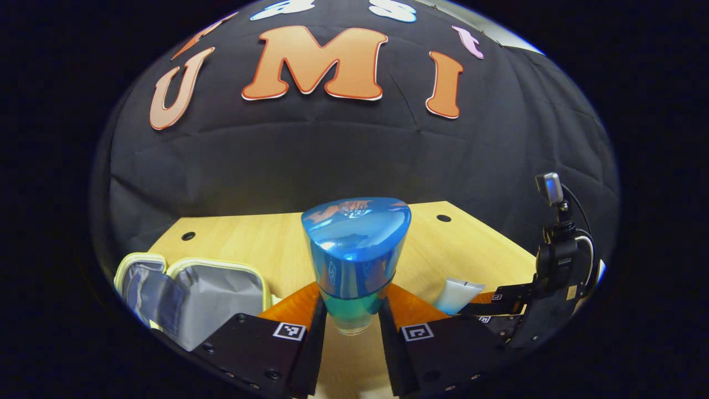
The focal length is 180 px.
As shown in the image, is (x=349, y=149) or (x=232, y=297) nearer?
(x=232, y=297)

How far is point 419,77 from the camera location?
1.311 ft

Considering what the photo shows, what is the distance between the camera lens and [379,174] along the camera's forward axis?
0.565 meters

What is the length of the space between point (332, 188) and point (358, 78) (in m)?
0.400

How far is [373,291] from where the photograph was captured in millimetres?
80

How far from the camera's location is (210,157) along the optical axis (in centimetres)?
39.3

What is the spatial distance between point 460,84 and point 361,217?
28.24 inches

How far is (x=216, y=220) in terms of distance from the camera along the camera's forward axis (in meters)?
0.497

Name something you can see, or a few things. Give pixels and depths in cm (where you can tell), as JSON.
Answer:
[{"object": "blue-capped bottle", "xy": [354, 252], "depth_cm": 6.4}, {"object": "small yellow suitcase", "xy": [194, 299]}, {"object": "tube", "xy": [458, 293]}]

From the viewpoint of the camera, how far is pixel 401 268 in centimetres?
35.8

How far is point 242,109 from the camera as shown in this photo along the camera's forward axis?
0.354m

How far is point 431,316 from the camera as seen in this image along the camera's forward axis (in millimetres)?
77

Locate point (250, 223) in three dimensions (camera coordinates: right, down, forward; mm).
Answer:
(-346, 77, 516)

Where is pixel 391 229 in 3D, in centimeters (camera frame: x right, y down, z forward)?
(1.7, 1.3, 7.7)

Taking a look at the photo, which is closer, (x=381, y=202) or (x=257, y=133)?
(x=381, y=202)

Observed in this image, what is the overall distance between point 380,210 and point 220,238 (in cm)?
54.5

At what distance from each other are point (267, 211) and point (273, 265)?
0.261 metres

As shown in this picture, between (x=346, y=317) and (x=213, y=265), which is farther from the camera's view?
(x=213, y=265)
